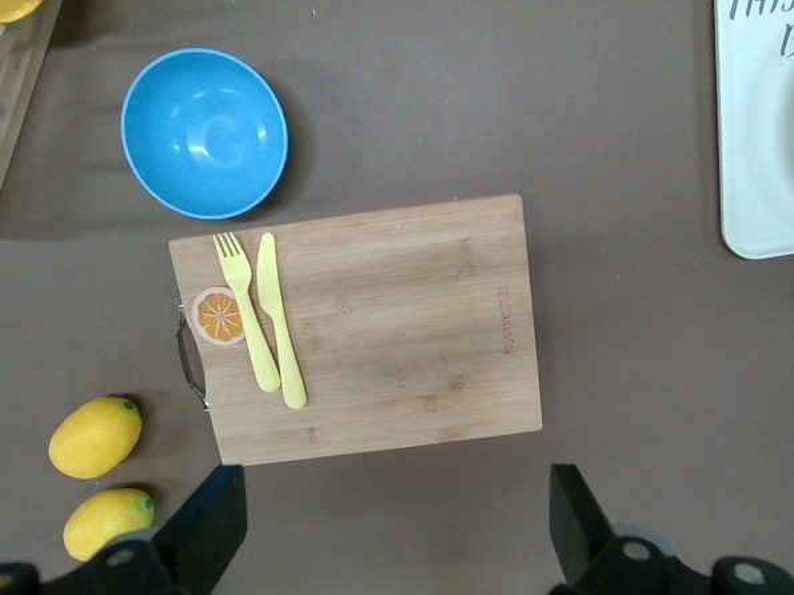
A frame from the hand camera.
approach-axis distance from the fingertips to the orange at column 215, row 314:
324mm.
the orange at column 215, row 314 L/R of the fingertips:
Left.
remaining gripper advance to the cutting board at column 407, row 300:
328mm.
